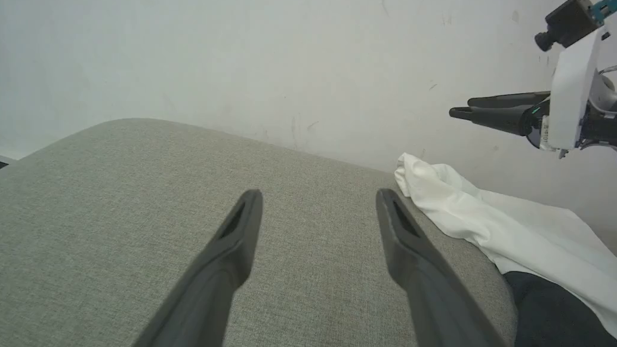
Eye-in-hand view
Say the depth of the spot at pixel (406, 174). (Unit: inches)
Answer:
Approximately 14.8 in
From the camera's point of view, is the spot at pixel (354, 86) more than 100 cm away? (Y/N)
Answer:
N
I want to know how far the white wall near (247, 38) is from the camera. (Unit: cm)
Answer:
Approximately 52.7 cm
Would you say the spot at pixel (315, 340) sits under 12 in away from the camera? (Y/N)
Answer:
Y
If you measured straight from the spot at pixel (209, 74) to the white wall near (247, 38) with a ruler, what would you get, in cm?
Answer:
Approximately 10.8 cm
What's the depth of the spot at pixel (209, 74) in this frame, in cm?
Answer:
Approximately 57.8 cm
